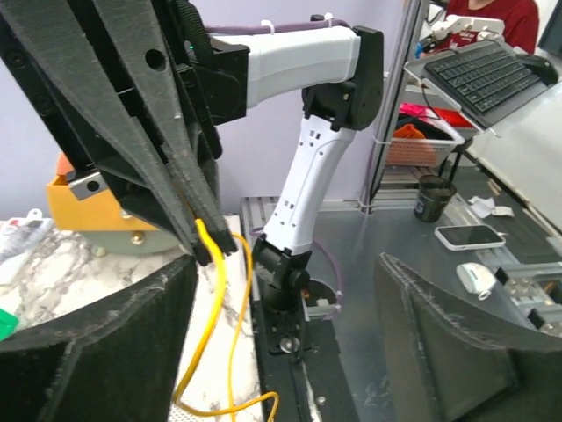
From where the picture was taken, pixel x=333, y=224 is about 86.4 cm away.
Of pixel x=518, y=296 and pixel x=64, y=20, the more remote from the camera is pixel x=518, y=296.
By my estimate, pixel x=557, y=181 is 228.0 cm from the camera.
Between pixel x=147, y=68 and pixel x=511, y=257, the nearer to the camera turns out to be pixel x=147, y=68.
